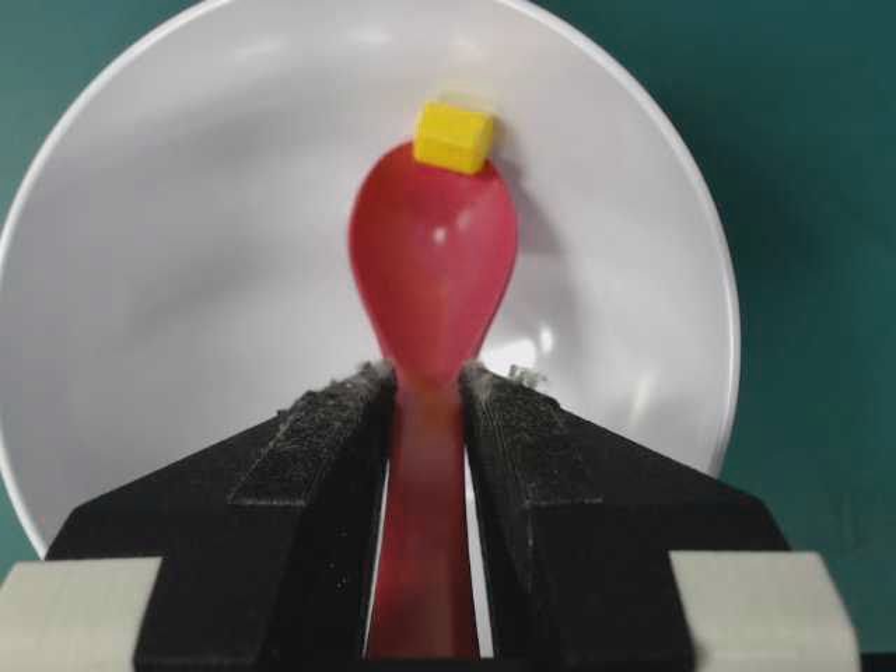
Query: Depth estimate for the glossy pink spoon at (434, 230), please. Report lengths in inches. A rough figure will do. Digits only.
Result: 8
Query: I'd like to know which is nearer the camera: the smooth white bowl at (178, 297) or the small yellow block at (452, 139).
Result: small yellow block
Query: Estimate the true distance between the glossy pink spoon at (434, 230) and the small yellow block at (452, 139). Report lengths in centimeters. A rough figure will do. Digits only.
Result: 2
